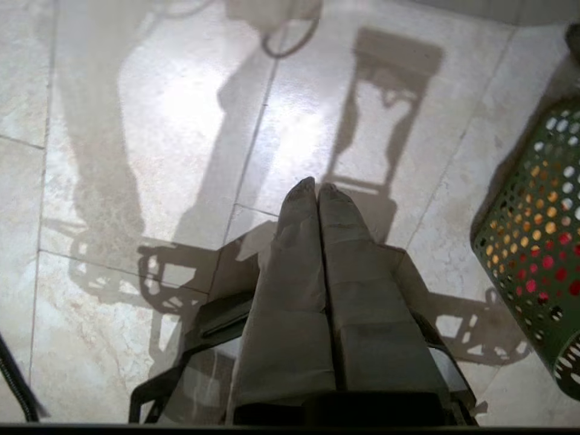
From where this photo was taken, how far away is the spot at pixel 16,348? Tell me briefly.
Close to 853 mm.
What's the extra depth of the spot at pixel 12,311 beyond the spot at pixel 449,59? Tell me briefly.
141 mm more distance.
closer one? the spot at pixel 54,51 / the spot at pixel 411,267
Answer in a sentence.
The nearer one is the spot at pixel 54,51.
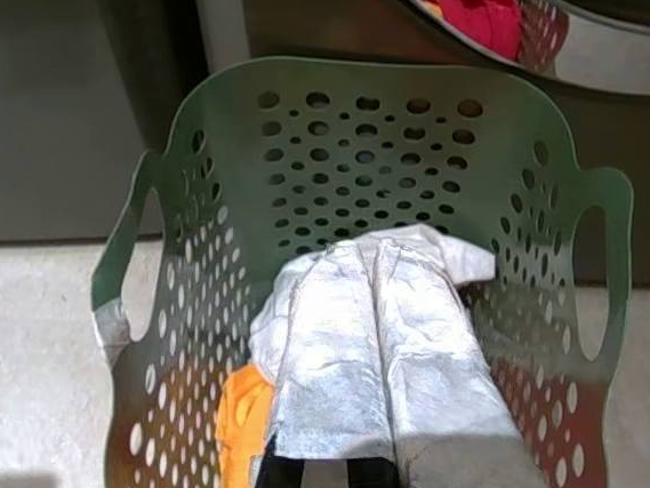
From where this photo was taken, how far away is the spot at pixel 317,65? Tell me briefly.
Close to 580 mm.
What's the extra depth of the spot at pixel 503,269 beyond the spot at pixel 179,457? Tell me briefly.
120 mm more distance.
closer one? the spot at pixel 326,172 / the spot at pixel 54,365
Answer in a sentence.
The nearer one is the spot at pixel 326,172.
